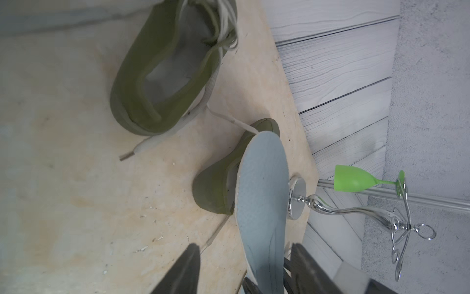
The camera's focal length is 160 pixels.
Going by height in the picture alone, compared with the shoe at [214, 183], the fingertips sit lower.
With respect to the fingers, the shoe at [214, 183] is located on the left.
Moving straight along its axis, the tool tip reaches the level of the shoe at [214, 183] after 14 cm.
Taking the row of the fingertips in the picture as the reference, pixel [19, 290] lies below it.
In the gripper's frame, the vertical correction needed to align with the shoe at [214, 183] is 5 cm down.
